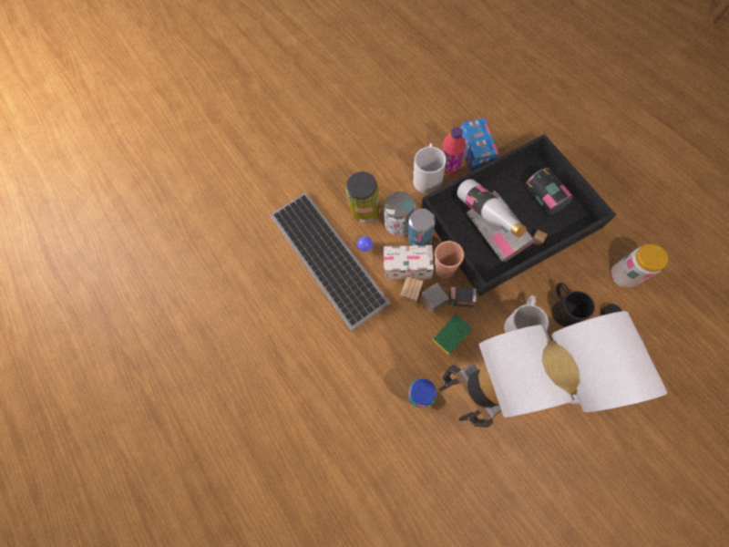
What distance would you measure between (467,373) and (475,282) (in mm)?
346

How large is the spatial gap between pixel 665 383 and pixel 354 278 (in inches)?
31.55

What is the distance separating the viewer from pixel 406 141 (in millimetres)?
1264

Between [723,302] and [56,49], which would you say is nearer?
[723,302]

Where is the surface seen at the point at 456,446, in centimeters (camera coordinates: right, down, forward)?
(21.7, 41.0, 95.7)

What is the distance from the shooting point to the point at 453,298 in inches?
40.65

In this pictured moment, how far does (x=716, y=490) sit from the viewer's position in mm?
882

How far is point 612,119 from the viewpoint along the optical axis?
48.26 inches

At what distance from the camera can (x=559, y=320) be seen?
1016mm

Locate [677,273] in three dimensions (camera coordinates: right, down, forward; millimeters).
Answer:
(816, -1, 1051)

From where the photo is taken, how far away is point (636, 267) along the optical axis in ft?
3.12

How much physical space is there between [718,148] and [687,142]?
8.2 centimetres

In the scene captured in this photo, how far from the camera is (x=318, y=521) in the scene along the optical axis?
92.9 centimetres

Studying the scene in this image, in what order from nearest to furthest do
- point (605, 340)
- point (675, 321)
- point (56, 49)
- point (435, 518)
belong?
point (605, 340), point (435, 518), point (675, 321), point (56, 49)

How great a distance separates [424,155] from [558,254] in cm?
46.0

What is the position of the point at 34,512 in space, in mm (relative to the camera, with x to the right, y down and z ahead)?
(-809, 586, 988)

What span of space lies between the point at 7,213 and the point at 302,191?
0.97m

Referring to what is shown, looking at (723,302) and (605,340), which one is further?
(723,302)

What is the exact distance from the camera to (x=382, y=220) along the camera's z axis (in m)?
1.18

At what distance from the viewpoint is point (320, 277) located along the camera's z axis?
3.658 feet

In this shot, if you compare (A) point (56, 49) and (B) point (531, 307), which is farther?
(A) point (56, 49)

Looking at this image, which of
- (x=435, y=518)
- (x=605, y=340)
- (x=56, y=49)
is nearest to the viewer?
(x=605, y=340)

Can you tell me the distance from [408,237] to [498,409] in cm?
53.5
